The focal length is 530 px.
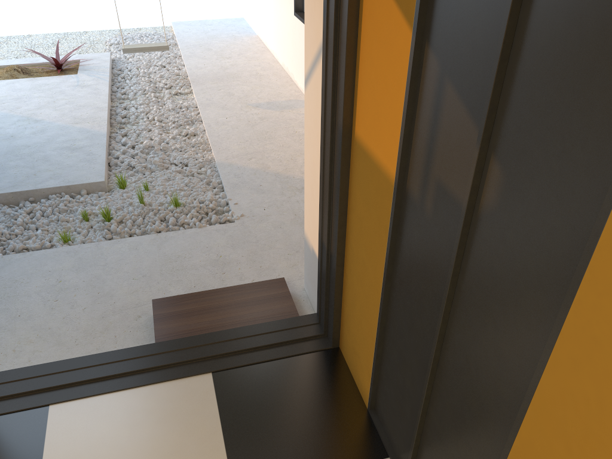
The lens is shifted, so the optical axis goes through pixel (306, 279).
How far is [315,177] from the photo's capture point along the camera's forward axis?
233 centimetres

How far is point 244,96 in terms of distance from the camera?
535 cm

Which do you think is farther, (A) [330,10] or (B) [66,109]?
(B) [66,109]

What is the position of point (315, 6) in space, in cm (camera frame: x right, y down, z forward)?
(3, -100, 194)

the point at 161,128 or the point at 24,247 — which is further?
the point at 161,128

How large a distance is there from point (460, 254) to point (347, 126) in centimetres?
73

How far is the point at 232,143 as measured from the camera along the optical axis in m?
4.47

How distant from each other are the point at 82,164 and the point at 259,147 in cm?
139

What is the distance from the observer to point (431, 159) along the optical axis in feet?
4.32

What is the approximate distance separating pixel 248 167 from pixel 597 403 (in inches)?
140

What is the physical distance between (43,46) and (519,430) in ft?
25.6

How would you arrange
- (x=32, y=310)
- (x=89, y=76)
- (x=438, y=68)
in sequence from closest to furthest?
(x=438, y=68), (x=32, y=310), (x=89, y=76)

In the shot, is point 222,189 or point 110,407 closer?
point 110,407

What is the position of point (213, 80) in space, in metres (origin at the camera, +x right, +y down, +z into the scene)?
(-1.01, -2.16, 5.73)

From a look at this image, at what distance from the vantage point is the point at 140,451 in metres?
1.99

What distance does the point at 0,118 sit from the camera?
472 cm

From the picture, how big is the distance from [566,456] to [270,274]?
223cm

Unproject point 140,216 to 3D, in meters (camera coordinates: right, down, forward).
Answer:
(-1.12, -0.42, 3.55)

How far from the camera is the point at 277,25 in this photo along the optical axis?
600 cm

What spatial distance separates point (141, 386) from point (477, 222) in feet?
5.34

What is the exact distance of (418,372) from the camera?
1621 mm

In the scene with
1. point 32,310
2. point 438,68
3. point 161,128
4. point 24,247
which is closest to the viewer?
point 438,68

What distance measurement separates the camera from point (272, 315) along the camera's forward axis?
2635 millimetres
